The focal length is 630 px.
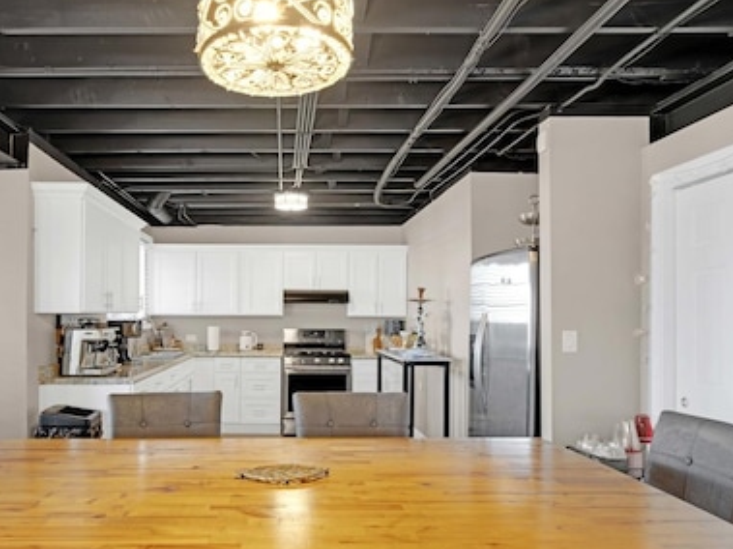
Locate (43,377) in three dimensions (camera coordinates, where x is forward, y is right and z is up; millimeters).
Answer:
(3836, -2120, -676)

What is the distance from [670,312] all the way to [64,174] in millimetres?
4058

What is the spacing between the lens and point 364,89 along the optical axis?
3.87m

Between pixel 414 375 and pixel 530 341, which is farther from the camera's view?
pixel 414 375

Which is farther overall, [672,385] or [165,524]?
[672,385]

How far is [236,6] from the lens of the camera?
1499mm

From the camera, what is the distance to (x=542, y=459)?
2.11m

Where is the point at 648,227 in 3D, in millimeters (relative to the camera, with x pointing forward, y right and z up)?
(3749, 1524, 245)

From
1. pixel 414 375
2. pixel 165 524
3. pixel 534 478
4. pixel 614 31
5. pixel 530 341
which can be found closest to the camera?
pixel 165 524

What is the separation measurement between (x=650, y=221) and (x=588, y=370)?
88 centimetres

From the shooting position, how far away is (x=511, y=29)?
9.39 ft

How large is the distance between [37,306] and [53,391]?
568 mm

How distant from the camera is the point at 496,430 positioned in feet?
13.5

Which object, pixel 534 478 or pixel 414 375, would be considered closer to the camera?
pixel 534 478

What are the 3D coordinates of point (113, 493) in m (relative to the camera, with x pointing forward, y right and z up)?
(1.54, -0.67, -0.58)

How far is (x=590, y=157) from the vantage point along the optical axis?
387cm

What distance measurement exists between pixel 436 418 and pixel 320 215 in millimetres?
2808

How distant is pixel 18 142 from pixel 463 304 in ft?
11.6

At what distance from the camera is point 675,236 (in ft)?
11.5

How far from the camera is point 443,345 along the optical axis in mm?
6017

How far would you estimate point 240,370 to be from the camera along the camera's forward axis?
6.82 meters

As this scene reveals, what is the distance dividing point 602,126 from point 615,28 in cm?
91

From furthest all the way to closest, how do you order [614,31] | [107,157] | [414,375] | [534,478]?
1. [414,375]
2. [107,157]
3. [614,31]
4. [534,478]
